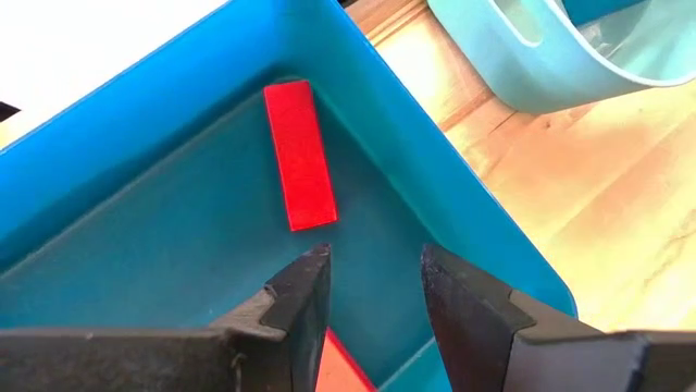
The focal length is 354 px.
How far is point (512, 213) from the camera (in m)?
0.208
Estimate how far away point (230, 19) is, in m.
0.136
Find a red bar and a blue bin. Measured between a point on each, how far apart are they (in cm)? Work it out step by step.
Red bar: pixel (299, 155), depth ≈ 17.9 cm
Blue bin: pixel (436, 142), depth ≈ 14.0 cm
Gap in the image plane ≈ 6.0 cm
Depth gap = 17.9 - 14.0 = 3.9 cm
Straight-line distance = sqrt(gap in the image plane^2 + depth gap^2) = sqrt(6.0^2 + 3.9^2) = 7.2 cm
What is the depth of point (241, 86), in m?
0.184
